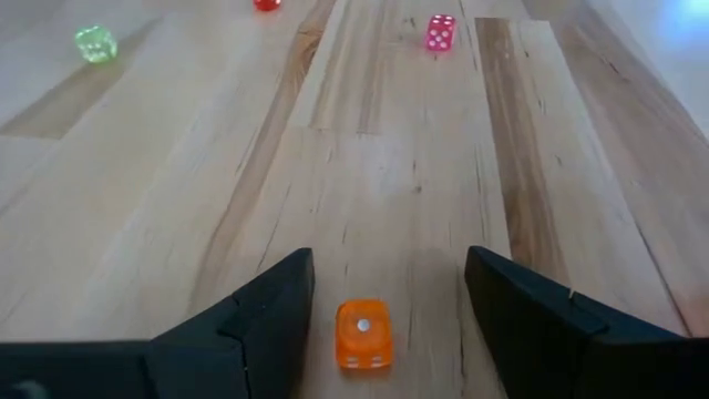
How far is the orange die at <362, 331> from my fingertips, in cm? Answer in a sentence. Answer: From the fingertips, the distance to the orange die at <362, 331> comes to 2.6 centimetres.
